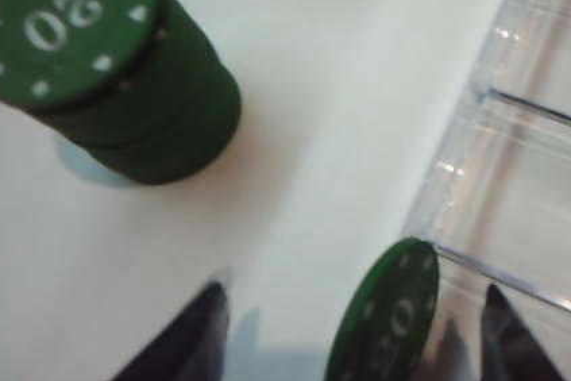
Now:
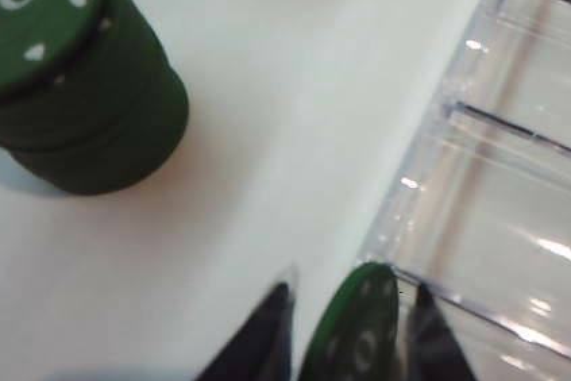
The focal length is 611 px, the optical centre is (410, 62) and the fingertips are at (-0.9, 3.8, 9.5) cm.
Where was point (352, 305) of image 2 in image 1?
[391, 274]
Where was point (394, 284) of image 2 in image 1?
[435, 260]
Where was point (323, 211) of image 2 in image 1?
[366, 195]
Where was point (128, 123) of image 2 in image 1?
[187, 119]
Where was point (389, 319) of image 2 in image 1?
[429, 291]
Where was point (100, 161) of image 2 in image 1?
[164, 154]
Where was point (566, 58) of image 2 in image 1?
out of view
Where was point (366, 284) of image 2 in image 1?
[405, 257]
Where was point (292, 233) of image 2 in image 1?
[339, 215]
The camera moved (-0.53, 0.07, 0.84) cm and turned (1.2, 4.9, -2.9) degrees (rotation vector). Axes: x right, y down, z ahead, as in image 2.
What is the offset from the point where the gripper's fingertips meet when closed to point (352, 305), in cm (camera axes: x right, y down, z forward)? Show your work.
Same point in image 1: (391, 274)
Lens distortion: small
Without the rotation = (391, 274) rotated by (-1.2, -4.9, 2.9) degrees = (327, 287)
Parallax in x = 327 - 352 = -25 px
Pixels from centre = 327 - 410 = -83 px
Depth = (focal length * move right - pixels from centre * move ahead) / parallax = (611 * (-0.53) - (-83) * 0.84) / (-25) = (-323.83 - (-69.72)) / (-25) = -254.11 / (-25) = 10.2 cm
Right of the camera = (x - centre x) * depth / focal length = (352 - 410) * 10.2 / 611 = -1.0 cm
Down from the camera = (y - centre y) * depth / focal length = (305 - 62) * 10.2 / 611 = 4.1 cm
Offset = (right, down, depth) - fingertips = (-1.0, 4.1, 10.2) - (-0.9, 3.8, 9.5) = (-0.1, 0.3, 0.7) cm
If I closed now, would that point be between the fingertips? maybe
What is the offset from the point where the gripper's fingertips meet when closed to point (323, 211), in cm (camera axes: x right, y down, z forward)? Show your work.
Same point in image 1: (366, 195)
Lens distortion: small
Without the rotation = (366, 195) rotated by (-1.2, -4.9, 2.9) degrees = (306, 206)
Parallax in x = 306 - 323 = -17 px
Pixels from centre = 306 - 410 = -104 px
Depth = (focal length * move right - pixels from centre * move ahead) / parallax = (611 * (-0.53) - (-104) * 0.84) / (-17) = (-323.83 - (-87.36)) / (-17) = -236.47 / (-17) = 13.9 cm
Right of the camera = (x - centre x) * depth / focal length = (323 - 410) * 13.9 / 611 = -2.0 cm
Down from the camera = (y - centre y) * depth / focal length = (211 - 62) * 13.9 / 611 = 3.4 cm
Offset = (right, down, depth) - fingertips = (-2.0, 3.4, 13.9) - (-0.9, 3.8, 9.5) = (-1.1, -0.4, 4.4) cm
If I closed now, would that point be between the fingertips? no
